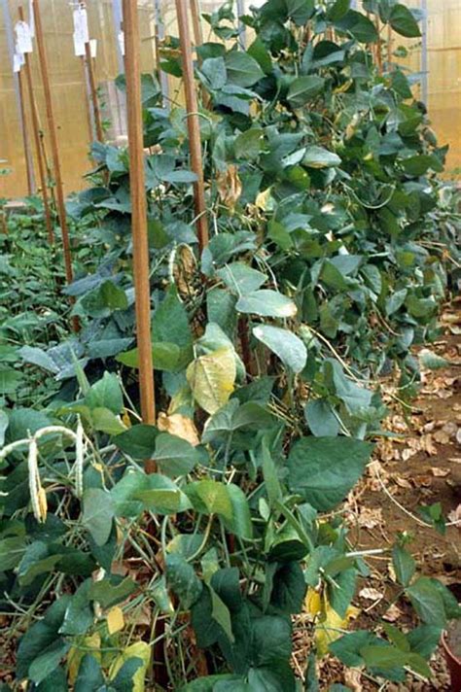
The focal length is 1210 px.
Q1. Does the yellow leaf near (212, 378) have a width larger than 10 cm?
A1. No

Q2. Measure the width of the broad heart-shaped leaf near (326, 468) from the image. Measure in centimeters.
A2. Approximately 10.2 cm

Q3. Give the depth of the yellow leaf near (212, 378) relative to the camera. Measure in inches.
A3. Approximately 70.8 in

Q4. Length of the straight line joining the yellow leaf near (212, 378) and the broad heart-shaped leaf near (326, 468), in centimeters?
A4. Approximately 21.4 cm

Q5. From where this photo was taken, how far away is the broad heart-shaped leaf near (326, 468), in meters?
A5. Approximately 1.790 m

